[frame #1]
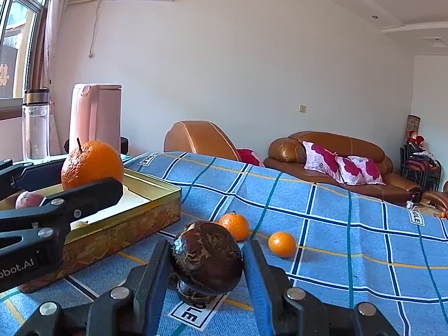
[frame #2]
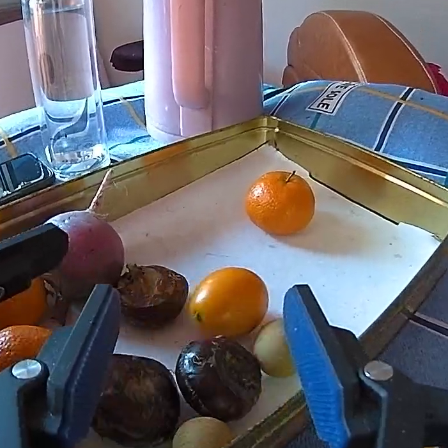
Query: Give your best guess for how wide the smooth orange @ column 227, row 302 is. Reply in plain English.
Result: Looks like 3.9 cm.
